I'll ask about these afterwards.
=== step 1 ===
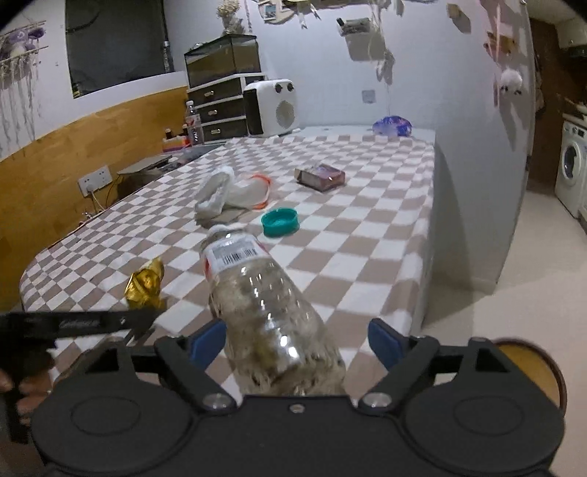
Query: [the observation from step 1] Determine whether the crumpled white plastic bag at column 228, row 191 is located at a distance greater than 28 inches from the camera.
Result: No.
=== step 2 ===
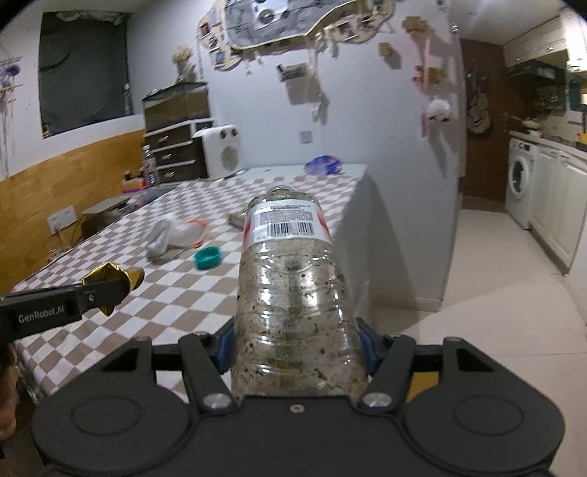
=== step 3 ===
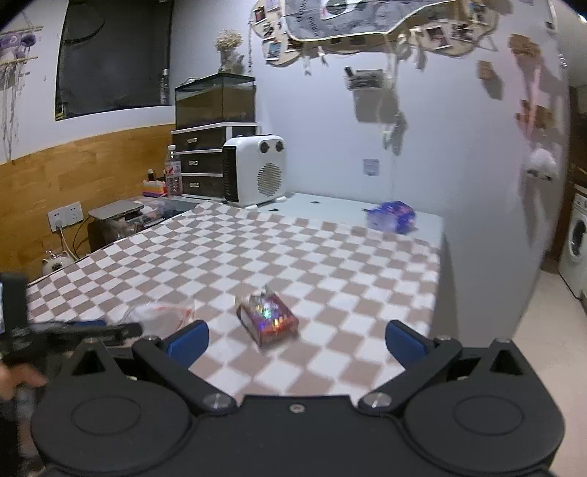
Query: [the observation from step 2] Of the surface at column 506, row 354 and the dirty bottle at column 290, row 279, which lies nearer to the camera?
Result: The dirty bottle at column 290, row 279.
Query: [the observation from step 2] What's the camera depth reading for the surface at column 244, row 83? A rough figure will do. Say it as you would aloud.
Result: Forty-three inches.
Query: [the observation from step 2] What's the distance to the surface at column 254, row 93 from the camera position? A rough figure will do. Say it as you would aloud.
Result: Forty-four inches.
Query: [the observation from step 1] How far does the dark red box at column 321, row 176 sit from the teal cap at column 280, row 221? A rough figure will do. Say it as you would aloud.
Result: Five inches.
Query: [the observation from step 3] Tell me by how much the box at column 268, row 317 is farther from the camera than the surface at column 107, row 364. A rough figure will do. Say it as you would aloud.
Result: Ten inches.
